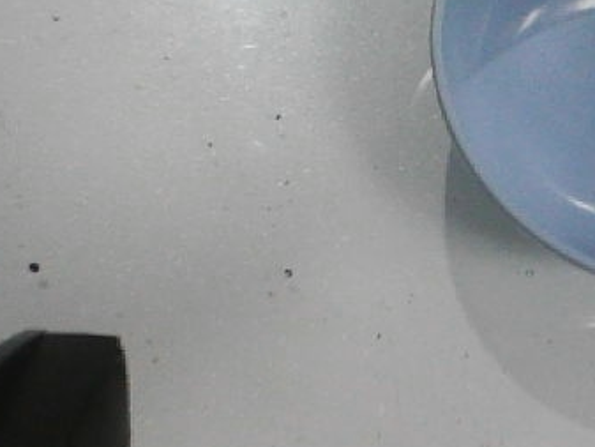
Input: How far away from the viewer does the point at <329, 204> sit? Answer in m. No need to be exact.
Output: approx. 0.28 m
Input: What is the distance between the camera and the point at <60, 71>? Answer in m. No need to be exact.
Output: approx. 0.30 m
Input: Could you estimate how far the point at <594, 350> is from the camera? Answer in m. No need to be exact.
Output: approx. 0.27 m
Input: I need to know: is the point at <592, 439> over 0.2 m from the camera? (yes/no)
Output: yes
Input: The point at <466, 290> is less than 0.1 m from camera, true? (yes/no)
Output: no
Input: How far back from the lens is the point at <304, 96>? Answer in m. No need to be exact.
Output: approx. 0.29 m
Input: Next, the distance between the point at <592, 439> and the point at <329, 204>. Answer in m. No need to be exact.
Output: approx. 0.11 m
